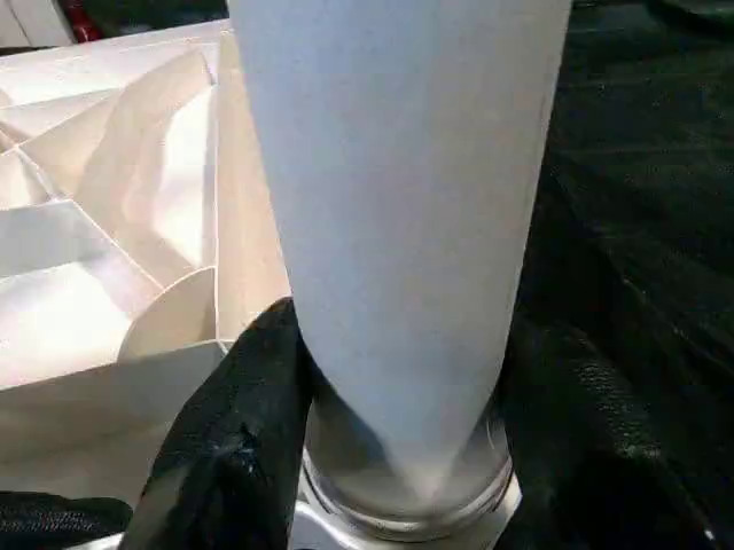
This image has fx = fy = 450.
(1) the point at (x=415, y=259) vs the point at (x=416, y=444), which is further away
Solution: The point at (x=416, y=444), it's more distant.
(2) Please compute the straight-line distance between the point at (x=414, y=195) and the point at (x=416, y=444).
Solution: Just about 5 centimeters.
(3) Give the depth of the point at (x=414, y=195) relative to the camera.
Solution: The point at (x=414, y=195) sits about 5 centimeters away.
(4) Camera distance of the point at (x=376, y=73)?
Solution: The depth is 4 centimeters.
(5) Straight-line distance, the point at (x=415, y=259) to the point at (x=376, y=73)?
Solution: Looks like 2 centimeters.
